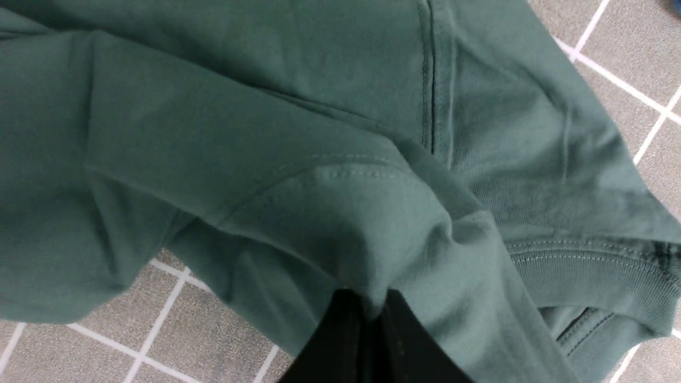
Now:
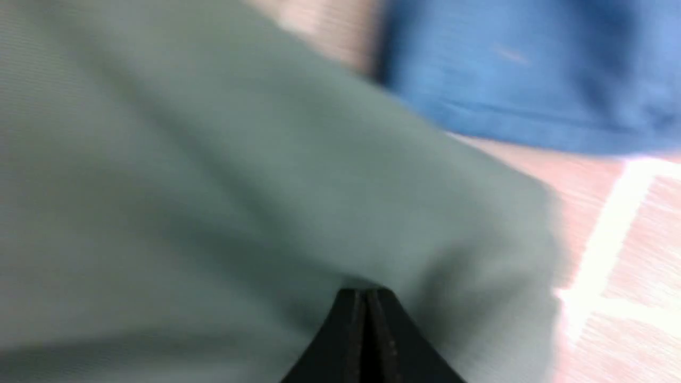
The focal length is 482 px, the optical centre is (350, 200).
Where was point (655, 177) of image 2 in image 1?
out of view
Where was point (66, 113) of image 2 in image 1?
out of view
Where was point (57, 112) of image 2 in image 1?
out of view
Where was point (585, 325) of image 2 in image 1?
out of view
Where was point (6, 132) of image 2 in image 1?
out of view
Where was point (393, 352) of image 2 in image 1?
on the gripper
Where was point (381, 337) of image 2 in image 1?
on the gripper
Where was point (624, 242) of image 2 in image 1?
out of view
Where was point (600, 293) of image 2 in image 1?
out of view
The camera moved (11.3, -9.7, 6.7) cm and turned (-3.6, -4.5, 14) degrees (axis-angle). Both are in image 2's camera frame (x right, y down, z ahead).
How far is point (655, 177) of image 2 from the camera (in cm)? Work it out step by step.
Match in image 1: out of view, so can't triangulate
Estimated depth ≈ 13.9 cm
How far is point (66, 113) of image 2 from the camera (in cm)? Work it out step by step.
Match in image 1: out of view, so can't triangulate
Estimated depth ≈ 11.6 cm
